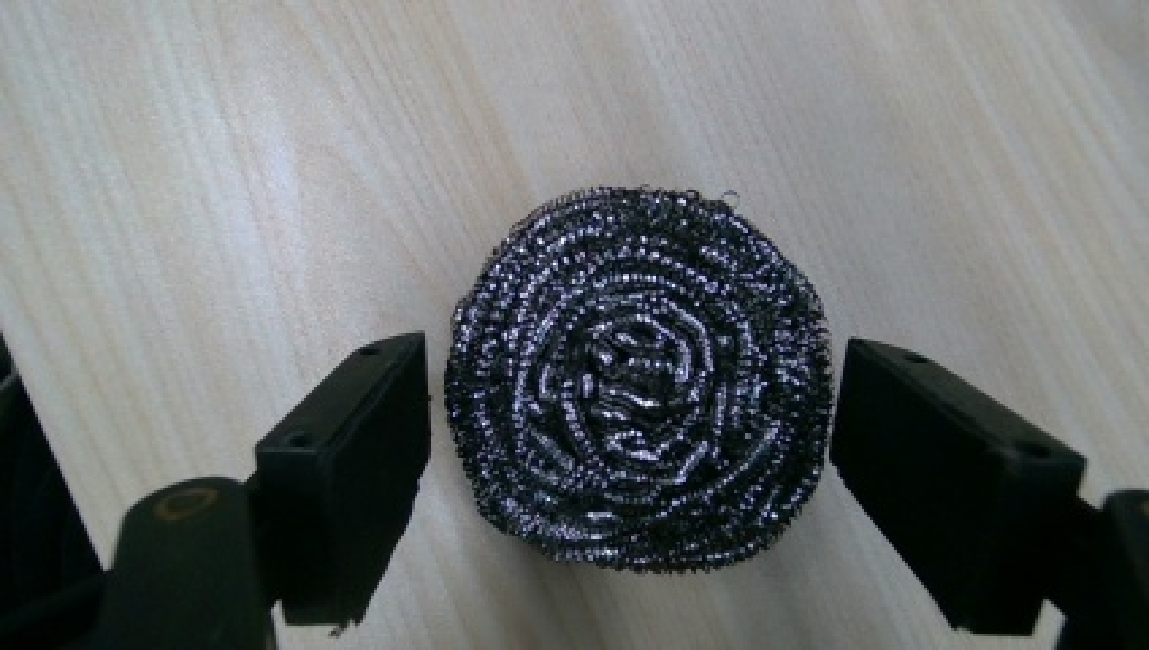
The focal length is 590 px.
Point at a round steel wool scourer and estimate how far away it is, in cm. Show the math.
Position in the image: (640, 396)
Edges: (639, 190), (639, 570)
Apparent size = 570 - 190 = 380 px
Physical size: about 5.9 cm
Depth = focal length * physical size / apparent size = 590 * 5.9 / 380 = 9.2 cm
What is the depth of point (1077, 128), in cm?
12.1
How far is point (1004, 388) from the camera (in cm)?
12.0
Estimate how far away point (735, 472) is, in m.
0.089
